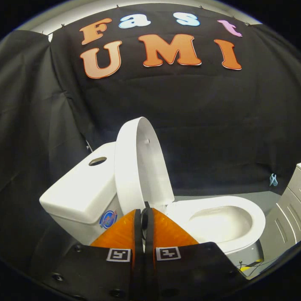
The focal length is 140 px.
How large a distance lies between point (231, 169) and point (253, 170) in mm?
256

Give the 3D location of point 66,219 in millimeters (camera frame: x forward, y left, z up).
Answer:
(199, 160, -151)

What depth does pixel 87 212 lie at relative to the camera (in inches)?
6.87

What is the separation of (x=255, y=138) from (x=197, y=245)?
119.9 centimetres

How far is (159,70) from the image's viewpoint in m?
0.785

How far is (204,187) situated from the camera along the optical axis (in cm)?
118.5

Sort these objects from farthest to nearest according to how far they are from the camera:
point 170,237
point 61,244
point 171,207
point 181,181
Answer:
point 181,181 > point 61,244 > point 171,207 > point 170,237

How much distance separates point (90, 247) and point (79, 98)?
1162mm

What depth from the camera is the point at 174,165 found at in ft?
3.666

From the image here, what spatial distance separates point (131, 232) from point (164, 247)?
35 millimetres

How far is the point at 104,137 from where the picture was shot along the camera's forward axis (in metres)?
1.084

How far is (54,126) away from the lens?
0.835 meters

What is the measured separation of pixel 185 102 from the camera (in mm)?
872

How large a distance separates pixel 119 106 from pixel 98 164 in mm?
733

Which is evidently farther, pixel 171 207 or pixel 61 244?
pixel 61 244

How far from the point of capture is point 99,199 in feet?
0.669

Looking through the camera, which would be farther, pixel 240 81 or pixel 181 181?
pixel 181 181

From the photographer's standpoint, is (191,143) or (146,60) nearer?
(146,60)

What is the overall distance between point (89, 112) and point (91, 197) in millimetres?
1005

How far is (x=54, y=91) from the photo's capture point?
0.797 metres

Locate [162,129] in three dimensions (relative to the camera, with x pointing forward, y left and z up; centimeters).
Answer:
(98.5, -8.6, 17.8)

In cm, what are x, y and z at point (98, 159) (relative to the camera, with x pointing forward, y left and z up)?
(36.8, 14.5, -2.8)

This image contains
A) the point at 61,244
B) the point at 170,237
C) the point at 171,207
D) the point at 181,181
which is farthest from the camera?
the point at 181,181
